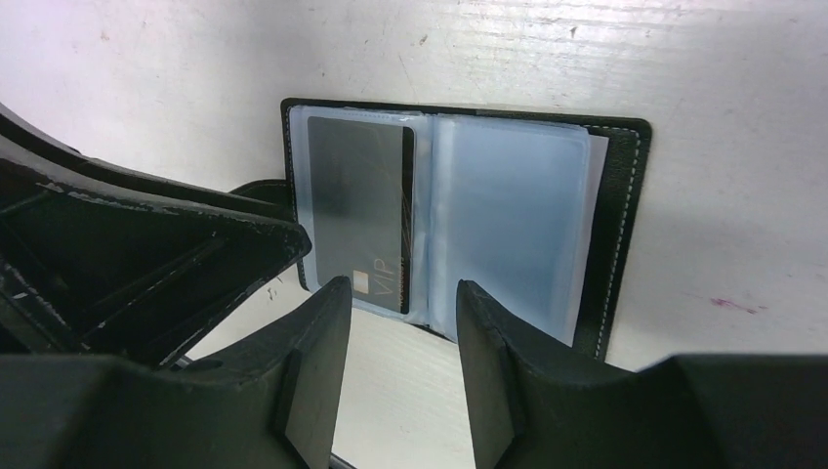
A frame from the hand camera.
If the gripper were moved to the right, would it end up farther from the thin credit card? Yep.
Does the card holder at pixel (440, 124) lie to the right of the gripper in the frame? Yep.
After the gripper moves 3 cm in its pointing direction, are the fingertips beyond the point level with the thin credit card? Nope.
